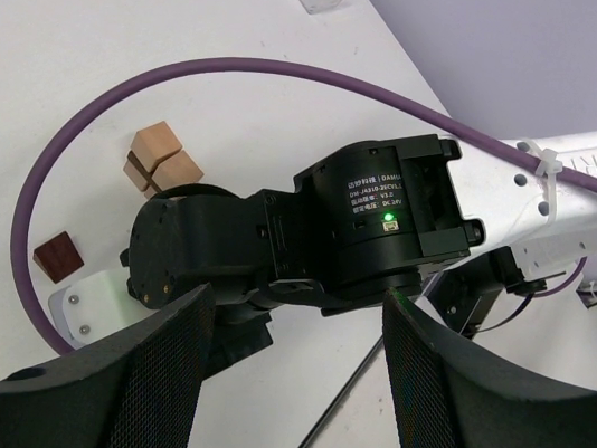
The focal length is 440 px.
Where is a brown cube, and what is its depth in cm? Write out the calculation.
Pixel: (155, 143)
Endpoints: (136, 157), (171, 131)
Size in the image = √((171 - 136)² + (157 - 131)²) = 44 px
Real size ≈ 4.1 cm
Distance = focal length · real size / size in the image = 440 · 4.1 / 44 = 41.0 cm
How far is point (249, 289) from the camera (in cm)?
23.1
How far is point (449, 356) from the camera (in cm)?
8.7
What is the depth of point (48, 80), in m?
0.426
